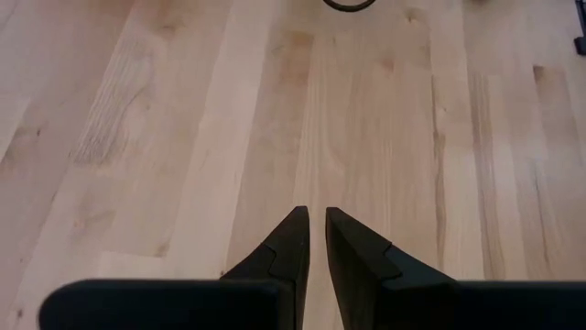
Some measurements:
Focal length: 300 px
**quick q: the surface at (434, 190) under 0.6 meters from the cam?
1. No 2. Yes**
2

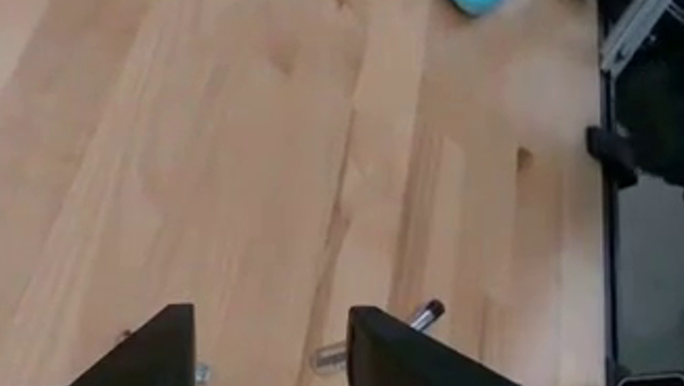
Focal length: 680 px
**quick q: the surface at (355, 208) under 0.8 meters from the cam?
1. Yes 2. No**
1

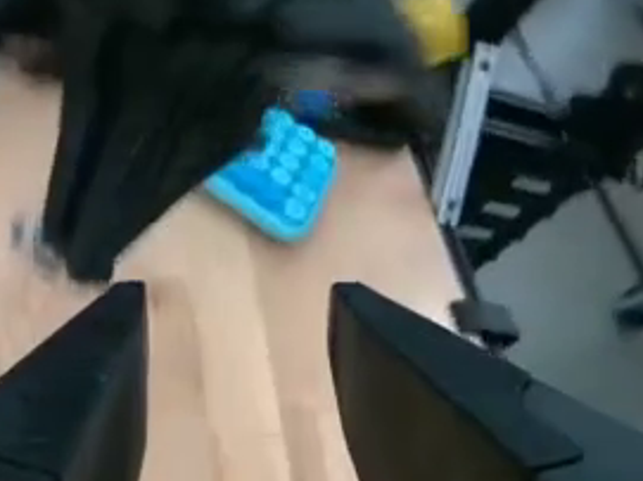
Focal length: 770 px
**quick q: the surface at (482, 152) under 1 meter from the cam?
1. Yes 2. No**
1

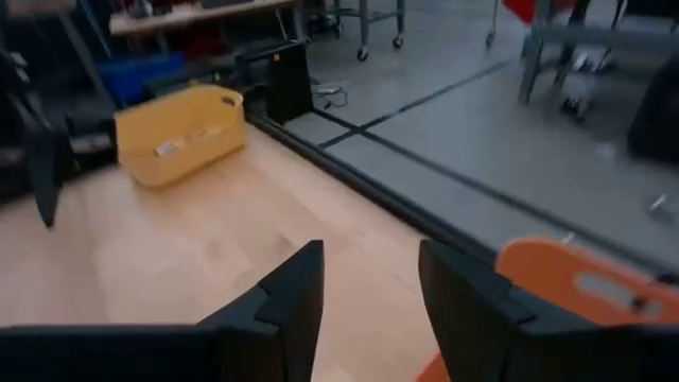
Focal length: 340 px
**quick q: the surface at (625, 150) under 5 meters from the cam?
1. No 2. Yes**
2

